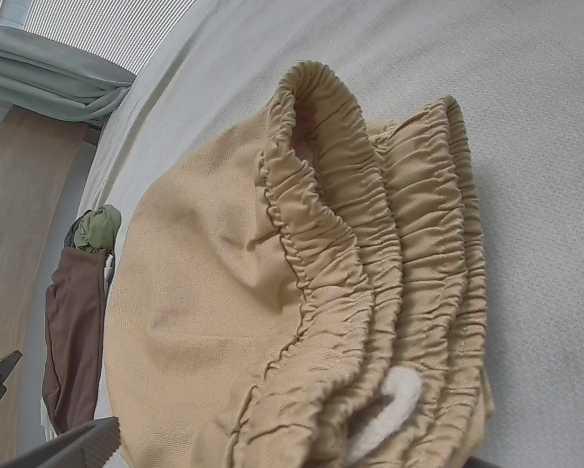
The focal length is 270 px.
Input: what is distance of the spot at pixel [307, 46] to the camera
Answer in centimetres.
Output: About 20.4cm
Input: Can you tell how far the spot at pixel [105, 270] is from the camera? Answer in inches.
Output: About 14.0in
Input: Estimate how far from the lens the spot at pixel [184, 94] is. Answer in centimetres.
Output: About 37.9cm
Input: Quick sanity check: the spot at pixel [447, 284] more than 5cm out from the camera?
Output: Yep
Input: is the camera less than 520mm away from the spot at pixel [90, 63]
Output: Nope
